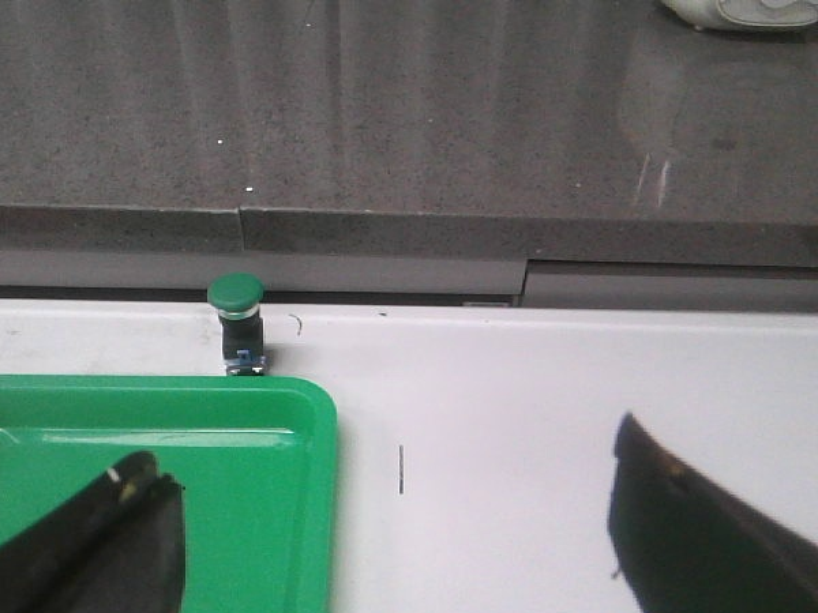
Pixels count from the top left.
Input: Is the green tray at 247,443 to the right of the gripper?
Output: no
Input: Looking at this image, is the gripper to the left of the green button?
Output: no
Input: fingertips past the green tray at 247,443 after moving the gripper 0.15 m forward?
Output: no
